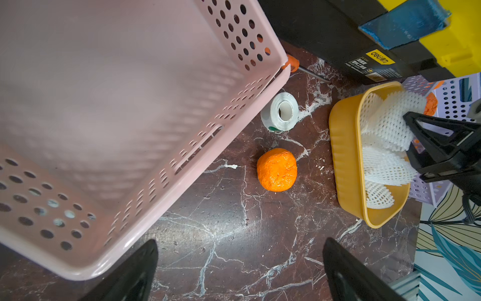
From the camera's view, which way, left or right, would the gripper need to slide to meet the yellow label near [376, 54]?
right

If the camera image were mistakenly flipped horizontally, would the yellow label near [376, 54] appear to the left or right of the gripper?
left

